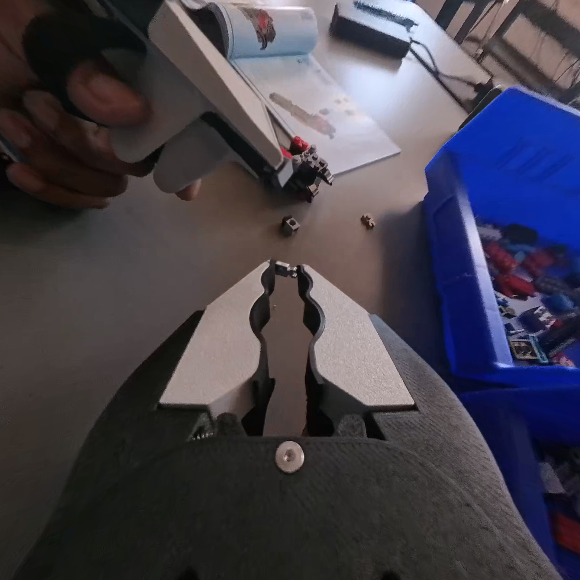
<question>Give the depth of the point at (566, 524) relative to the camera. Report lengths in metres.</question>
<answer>The depth is 0.153 metres.</answer>
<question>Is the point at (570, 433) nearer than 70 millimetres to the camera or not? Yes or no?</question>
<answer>no</answer>
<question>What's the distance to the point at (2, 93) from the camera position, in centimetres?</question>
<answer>Around 11.1 centimetres.</answer>
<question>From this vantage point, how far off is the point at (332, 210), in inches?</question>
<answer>I'd say 9.0 inches.</answer>
